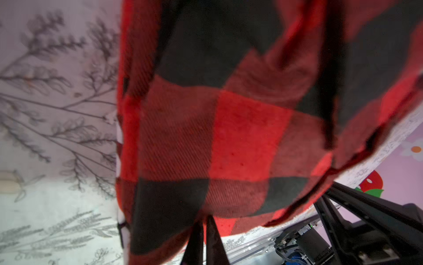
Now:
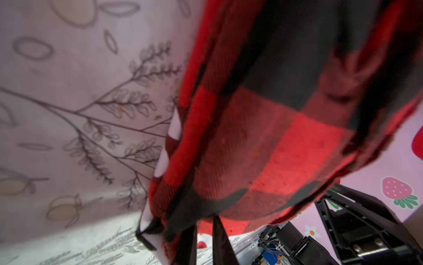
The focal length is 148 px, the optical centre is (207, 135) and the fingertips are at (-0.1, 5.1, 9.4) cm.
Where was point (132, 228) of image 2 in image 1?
[93, 211]
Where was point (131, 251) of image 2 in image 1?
[101, 235]
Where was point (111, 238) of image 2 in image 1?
[72, 218]
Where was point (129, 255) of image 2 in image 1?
[100, 239]
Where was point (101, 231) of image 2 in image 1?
[57, 209]
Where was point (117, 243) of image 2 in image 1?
[81, 225]
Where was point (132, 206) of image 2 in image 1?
[83, 188]
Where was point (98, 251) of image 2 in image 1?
[62, 230]
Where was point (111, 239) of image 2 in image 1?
[72, 219]
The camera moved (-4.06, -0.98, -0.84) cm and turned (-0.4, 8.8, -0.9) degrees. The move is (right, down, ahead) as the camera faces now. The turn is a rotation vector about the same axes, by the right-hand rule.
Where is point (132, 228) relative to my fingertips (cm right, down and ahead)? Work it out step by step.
In image 1: (93, 211)
Lens distortion: small
Corrected for the turn = (93, 211) rotated by (0.4, -8.8, 0.9) degrees = (51, 219)
Disparity in x = 51 - 132 = -81 px
Pixels from centre = 51 - 207 = -156 px
Depth = (focal length · move right - pixels from centre · move ahead) / disparity = (148 · (-4.06) - (-156) · (-0.84)) / (-81) = (-600.88 - 131.04) / (-81) = -731.92 / (-81) = 9.0 cm
Right of the camera ≈ -4.6 cm
Down from the camera ≈ 5.3 cm
From the fingertips = (right, down, depth) - fingertips = (-4.6, 5.3, 9.0) - (-0.1, 5.1, 9.4) = (-4.5, 0.2, -0.4) cm
If I closed now, would that point be between the fingertips? maybe
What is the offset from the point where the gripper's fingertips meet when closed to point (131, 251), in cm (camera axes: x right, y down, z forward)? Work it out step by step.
In image 1: (101, 235)
Lens distortion: small
Corrected for the turn = (101, 235) rotated by (0.4, -8.8, 0.9) degrees = (61, 245)
Disparity in x = 61 - 131 = -70 px
Pixels from centre = 61 - 207 = -146 px
Depth = (focal length · move right - pixels from centre · move ahead) / disparity = (148 · (-4.06) - (-146) · (-0.84)) / (-70) = (-600.88 - 122.64) / (-70) = -723.52 / (-70) = 10.3 cm
Right of the camera ≈ -5.3 cm
Down from the camera ≈ 7.5 cm
From the fingertips = (right, down, depth) - fingertips = (-5.3, 7.5, 10.3) - (-0.1, 5.1, 9.4) = (-5.2, 2.4, 0.9) cm
If I closed now, would that point be between the fingertips? no
